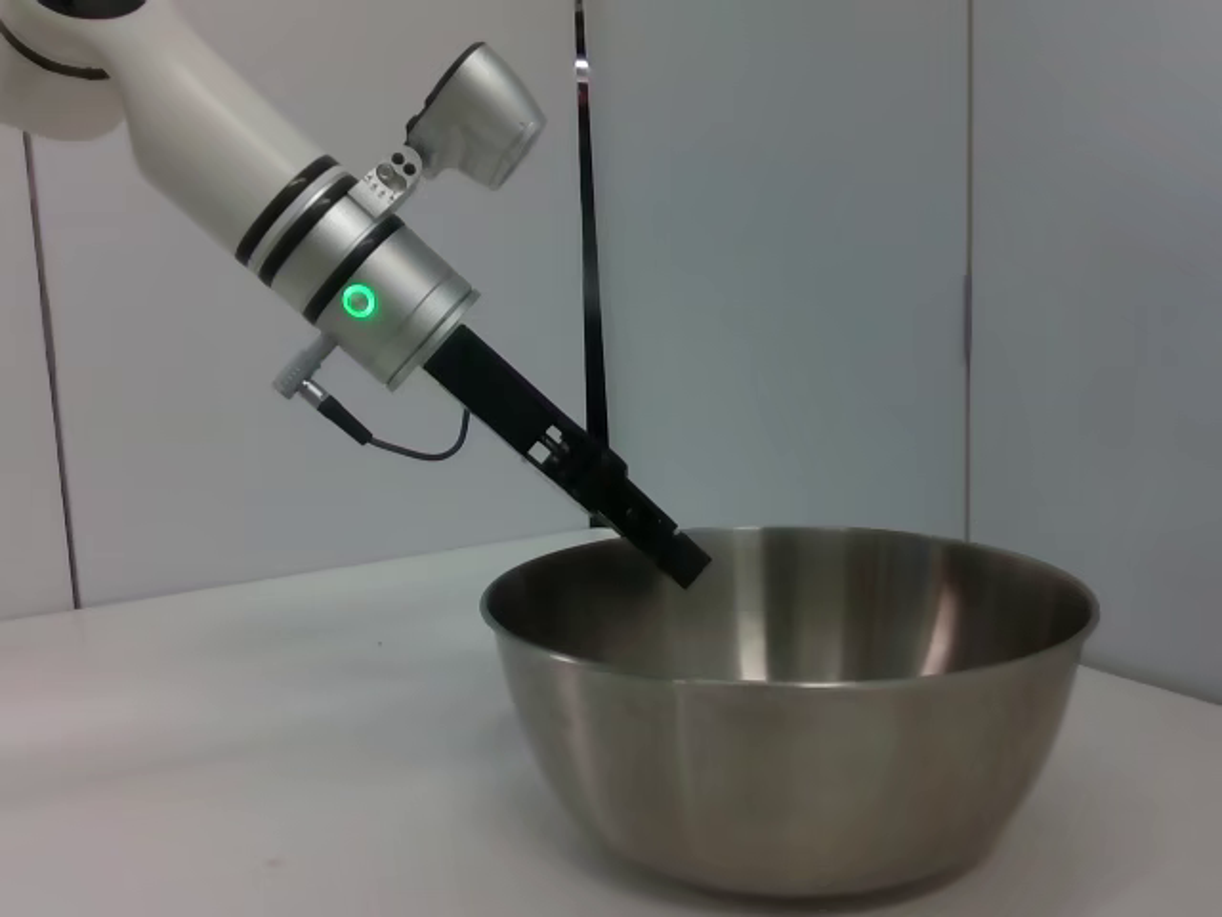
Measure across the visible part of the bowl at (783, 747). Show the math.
Real size ≈ 18.3 cm
Edges: (518, 712), (1064, 712)
Size in the image = 1064 − 518 = 546 px
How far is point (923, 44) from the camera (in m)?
0.646
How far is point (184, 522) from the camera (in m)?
0.816
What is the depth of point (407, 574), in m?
0.865
